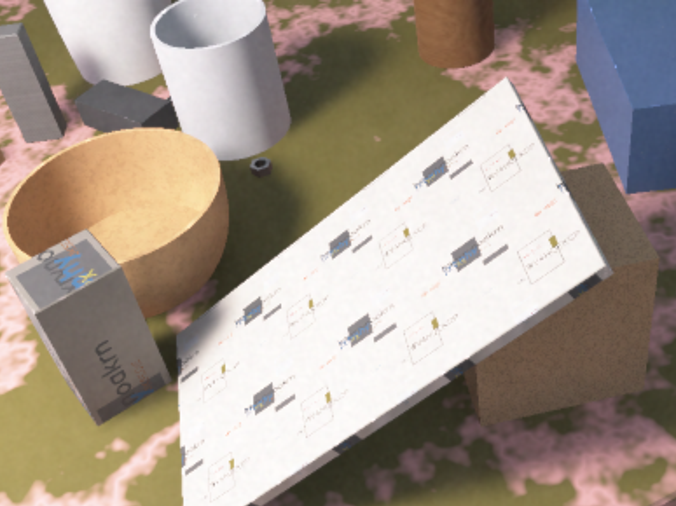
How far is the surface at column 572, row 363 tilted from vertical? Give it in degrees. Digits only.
0
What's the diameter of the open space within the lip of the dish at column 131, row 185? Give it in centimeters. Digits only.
12.3
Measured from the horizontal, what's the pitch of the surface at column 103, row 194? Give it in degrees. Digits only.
71
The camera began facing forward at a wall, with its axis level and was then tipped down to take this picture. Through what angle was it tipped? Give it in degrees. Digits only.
42
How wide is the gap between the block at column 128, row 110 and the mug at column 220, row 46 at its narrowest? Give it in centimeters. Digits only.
0.7
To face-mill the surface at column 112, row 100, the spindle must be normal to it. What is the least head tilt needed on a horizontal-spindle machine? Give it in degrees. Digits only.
90
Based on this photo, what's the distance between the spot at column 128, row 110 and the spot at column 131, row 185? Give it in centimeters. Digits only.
8.4
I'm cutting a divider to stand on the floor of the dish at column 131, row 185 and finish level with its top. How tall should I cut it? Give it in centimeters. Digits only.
5.1
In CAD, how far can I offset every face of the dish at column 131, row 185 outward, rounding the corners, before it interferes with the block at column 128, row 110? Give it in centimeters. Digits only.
5.9
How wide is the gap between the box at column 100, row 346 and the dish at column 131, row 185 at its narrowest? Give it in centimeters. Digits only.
0.5
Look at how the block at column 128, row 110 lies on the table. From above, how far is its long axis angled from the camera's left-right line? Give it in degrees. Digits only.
36
